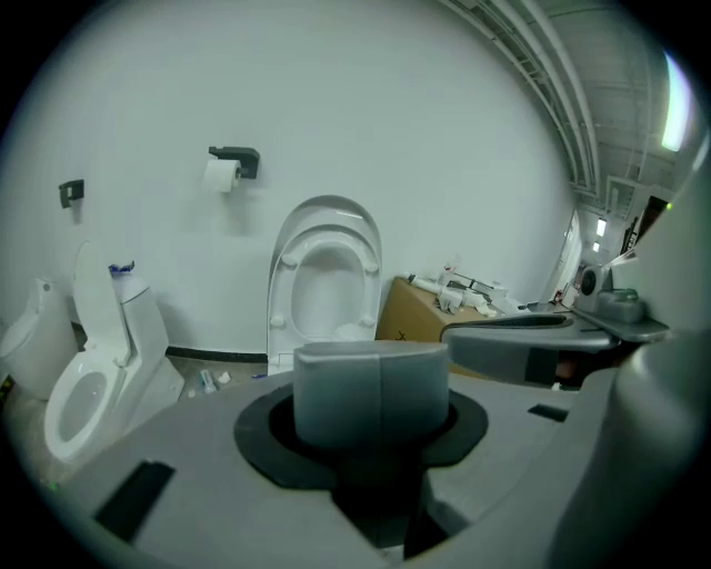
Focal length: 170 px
what is distance of the point at <437, 335> to the camera 60 cm
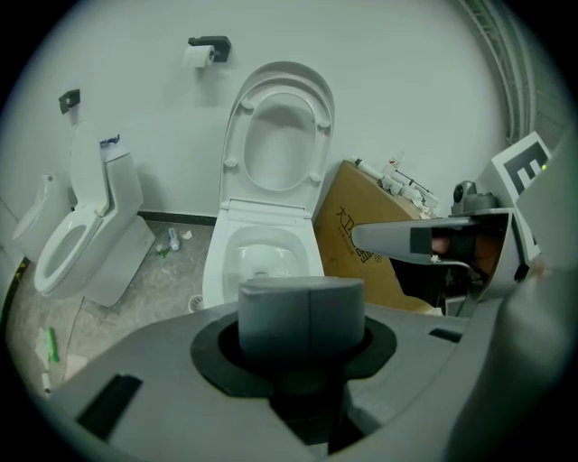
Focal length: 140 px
what is distance of the point at <346, 133> to the camera 63 cm
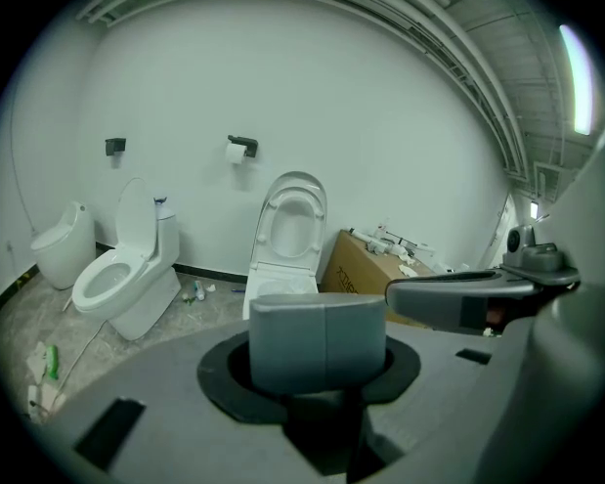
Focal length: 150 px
what is distance of the point at <390, 132> to the camera 85 cm
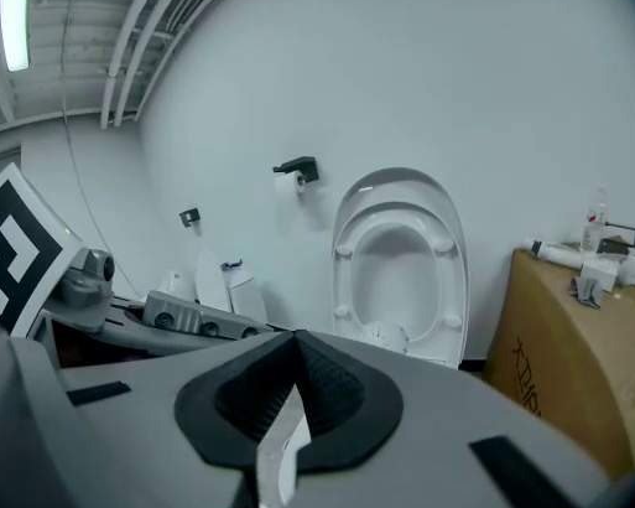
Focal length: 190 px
what is distance of the point at <133, 239> to the camera 160 cm
